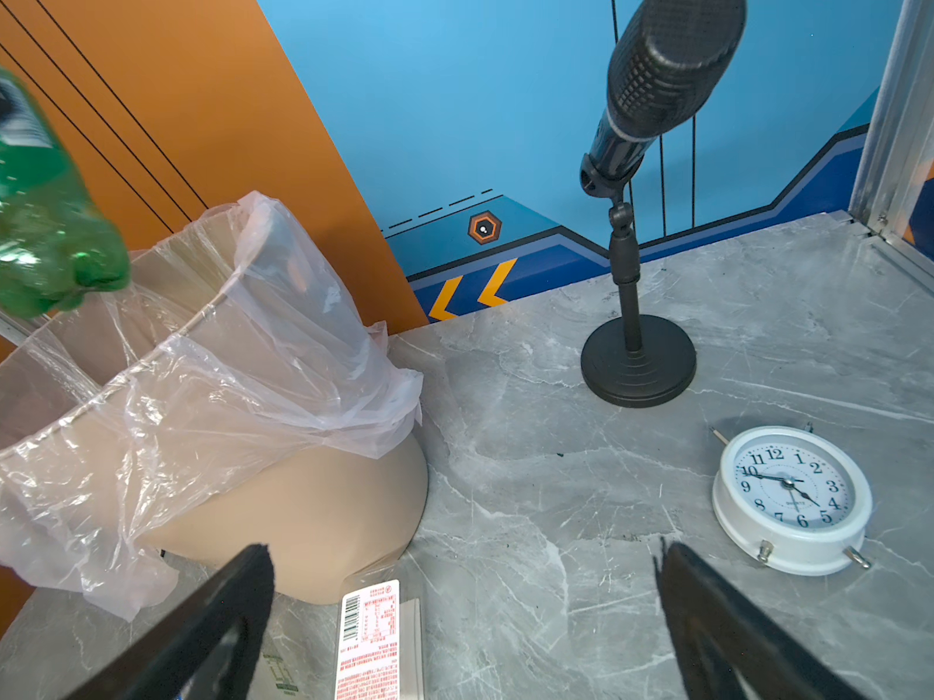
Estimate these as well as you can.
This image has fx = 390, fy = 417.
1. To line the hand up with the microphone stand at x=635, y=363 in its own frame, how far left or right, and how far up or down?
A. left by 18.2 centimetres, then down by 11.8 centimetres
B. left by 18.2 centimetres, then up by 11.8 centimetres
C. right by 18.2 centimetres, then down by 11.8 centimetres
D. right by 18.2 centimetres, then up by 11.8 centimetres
C.
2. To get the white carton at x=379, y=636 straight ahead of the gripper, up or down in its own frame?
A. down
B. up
A.
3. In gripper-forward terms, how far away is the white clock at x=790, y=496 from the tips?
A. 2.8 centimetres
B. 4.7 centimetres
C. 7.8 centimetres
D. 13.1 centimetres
D.
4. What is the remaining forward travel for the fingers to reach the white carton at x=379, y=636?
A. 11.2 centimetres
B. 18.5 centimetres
A.
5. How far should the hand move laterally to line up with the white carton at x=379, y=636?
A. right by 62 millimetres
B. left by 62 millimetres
B.
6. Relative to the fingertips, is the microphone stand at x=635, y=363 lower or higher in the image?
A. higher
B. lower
A.
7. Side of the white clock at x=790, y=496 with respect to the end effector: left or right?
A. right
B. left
A.
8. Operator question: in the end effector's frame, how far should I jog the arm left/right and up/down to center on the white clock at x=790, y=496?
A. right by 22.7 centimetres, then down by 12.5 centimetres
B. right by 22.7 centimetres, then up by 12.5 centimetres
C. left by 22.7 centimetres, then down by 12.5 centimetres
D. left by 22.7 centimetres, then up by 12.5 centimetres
A.
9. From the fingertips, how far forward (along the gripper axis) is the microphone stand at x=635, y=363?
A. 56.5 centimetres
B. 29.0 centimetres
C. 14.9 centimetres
B.
